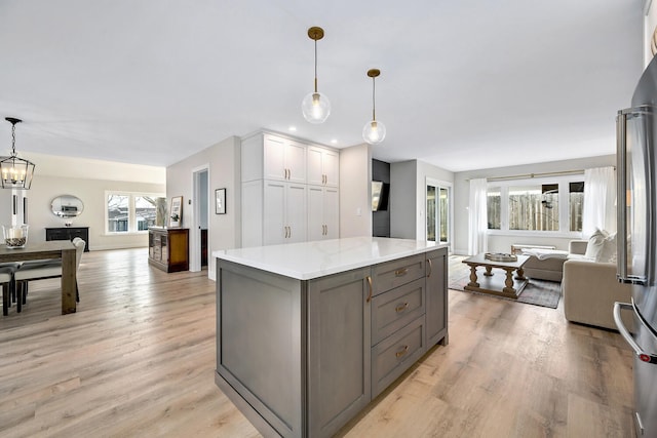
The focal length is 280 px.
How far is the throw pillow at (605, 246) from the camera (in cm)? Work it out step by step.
Edges: (607, 235), (606, 262)
Physical size ~ 30.6 cm
Size in pixels = sqrt((607 - 606)**2 + (262 - 235)**2) = 27 px
Depth = focal length * physical size / size in pixels = 280 * 30.6 / 27 = 317.3 cm
